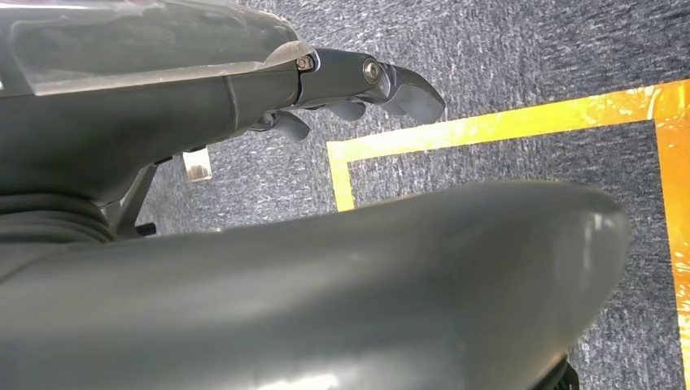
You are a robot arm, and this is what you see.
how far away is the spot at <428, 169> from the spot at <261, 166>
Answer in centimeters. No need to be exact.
42 centimeters
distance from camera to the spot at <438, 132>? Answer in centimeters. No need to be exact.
62 centimeters
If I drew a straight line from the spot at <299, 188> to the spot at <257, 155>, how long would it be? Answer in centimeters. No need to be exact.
15 centimeters
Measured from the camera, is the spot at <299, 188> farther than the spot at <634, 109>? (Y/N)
Y
